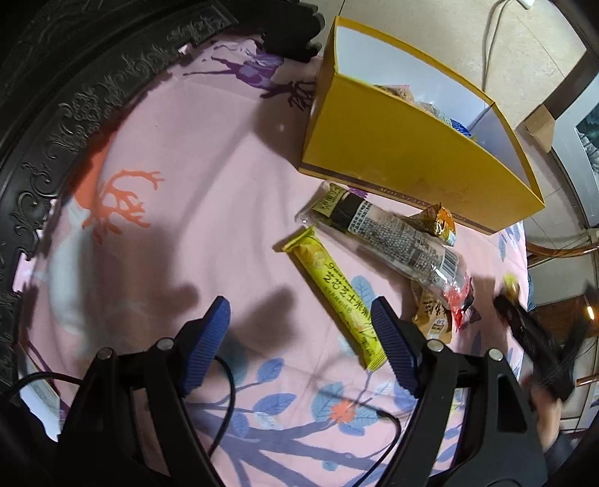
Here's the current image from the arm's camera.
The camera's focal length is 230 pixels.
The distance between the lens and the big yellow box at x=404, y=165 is 19.0 cm.
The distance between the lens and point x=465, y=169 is 17.1 cm.
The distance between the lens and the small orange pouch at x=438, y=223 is 17.8 cm.
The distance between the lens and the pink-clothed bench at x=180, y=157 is 20.9 cm.
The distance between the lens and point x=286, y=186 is 22.3 cm.
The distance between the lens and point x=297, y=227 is 21.1 cm.
